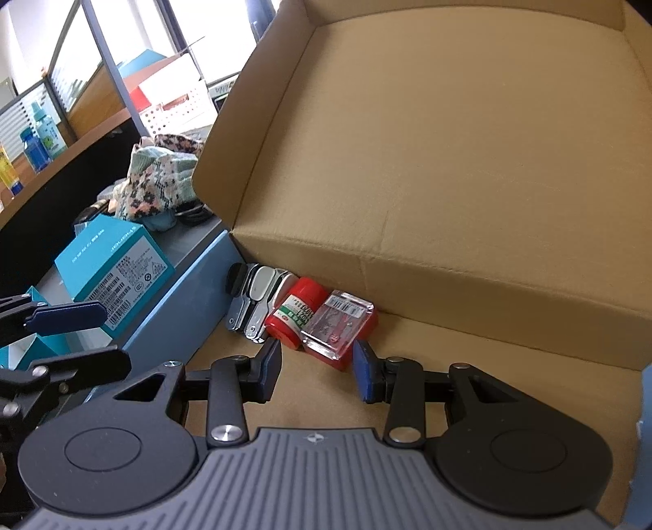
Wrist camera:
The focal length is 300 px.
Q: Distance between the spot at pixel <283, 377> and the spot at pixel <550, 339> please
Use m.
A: ~0.168 m
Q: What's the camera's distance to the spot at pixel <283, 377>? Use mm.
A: ~188 mm
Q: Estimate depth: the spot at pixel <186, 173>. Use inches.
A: ~12.0 in
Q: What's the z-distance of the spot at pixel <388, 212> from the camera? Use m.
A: ~0.169 m
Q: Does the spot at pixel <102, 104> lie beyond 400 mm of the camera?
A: Yes
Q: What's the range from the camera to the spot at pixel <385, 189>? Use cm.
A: ~17.3 cm
